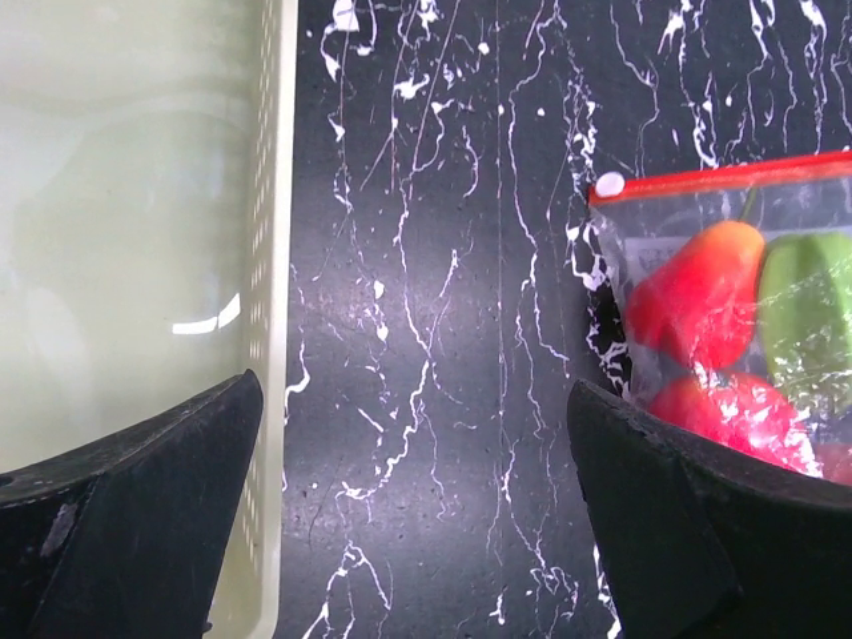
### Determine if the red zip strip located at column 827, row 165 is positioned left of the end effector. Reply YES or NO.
NO

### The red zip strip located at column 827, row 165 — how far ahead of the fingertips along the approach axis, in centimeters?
14.3 centimeters

